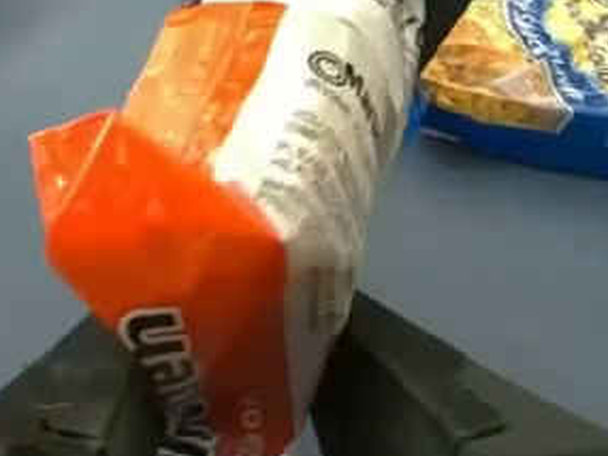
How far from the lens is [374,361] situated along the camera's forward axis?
0.260ft

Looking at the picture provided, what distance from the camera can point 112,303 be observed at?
0.227ft

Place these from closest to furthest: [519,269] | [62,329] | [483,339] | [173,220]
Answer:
[173,220] → [62,329] → [483,339] → [519,269]

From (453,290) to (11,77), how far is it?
195 millimetres

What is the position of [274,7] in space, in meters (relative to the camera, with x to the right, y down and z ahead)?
(-0.004, -0.028, 0.085)

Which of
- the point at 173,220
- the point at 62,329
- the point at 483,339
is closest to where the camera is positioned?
the point at 173,220

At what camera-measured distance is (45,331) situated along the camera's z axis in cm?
19.5

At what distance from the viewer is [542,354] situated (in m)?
0.220

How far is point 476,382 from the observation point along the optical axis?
0.075 m

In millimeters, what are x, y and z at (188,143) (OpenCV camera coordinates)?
(-12, -9, 73)

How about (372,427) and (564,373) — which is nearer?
(372,427)

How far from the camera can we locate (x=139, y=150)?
6.7 cm

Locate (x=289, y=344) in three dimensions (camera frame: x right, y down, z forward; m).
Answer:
(-0.002, 0.012, 0.076)

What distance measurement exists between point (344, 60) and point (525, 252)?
0.180 meters

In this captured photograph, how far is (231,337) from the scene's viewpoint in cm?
7.3

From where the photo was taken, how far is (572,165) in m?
0.273

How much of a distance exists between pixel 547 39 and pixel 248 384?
24.8cm

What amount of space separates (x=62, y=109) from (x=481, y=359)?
17.8 centimetres

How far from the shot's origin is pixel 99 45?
30.3 cm

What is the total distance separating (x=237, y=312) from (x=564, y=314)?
0.602 feet

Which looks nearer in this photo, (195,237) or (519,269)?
(195,237)
